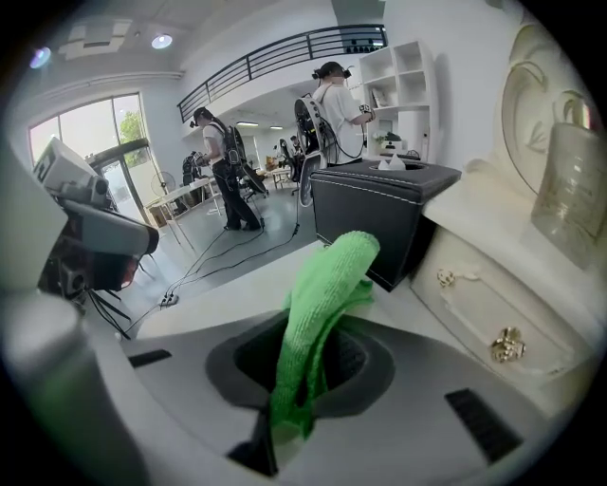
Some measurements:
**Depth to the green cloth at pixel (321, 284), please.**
7.3 cm.

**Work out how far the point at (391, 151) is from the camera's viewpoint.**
Maybe 147.6 cm.

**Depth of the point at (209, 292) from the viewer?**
It's roughly 15.3 cm from the lens.

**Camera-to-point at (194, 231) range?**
Depth: 229.8 cm.

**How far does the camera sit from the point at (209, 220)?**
258.7 cm.

